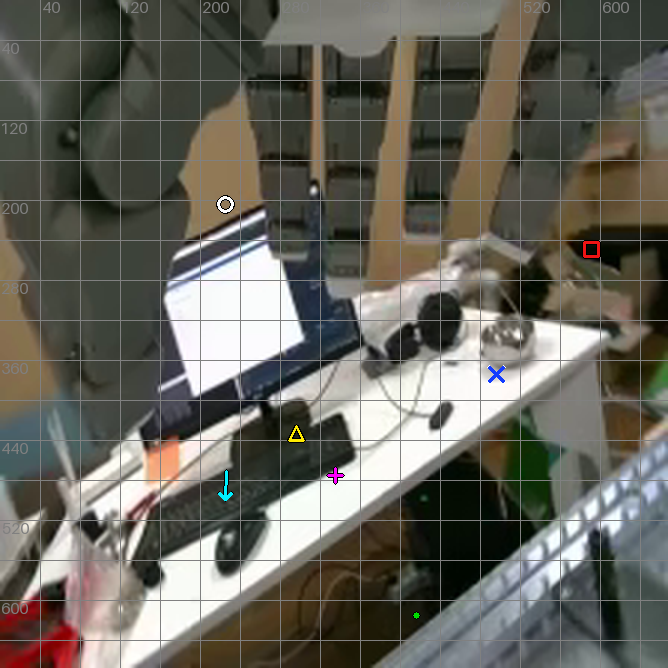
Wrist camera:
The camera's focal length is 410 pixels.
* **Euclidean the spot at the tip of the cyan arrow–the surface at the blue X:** 0.586 meters
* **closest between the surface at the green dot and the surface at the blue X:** the surface at the blue X
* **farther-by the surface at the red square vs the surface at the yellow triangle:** 1.435 meters
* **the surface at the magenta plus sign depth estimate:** 0.767 meters
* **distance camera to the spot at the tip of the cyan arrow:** 0.818 meters
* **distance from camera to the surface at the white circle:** 2.550 meters
